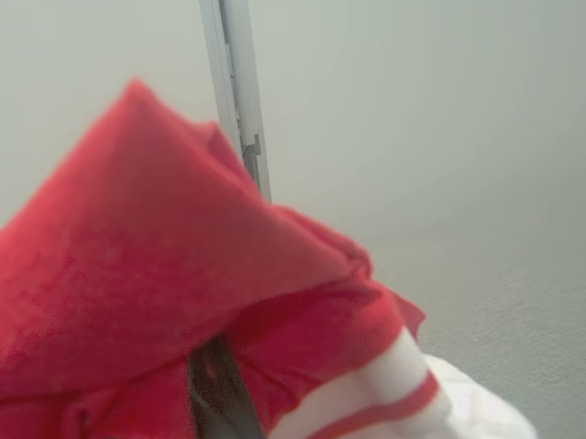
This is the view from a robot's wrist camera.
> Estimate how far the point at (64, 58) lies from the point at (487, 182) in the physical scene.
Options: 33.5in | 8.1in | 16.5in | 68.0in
33.5in
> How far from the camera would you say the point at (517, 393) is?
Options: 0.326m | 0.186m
0.326m
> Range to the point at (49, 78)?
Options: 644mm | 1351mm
644mm
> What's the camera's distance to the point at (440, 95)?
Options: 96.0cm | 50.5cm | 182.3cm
96.0cm
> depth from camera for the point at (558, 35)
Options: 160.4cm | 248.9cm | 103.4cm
103.4cm
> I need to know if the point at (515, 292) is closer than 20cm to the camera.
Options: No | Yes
No
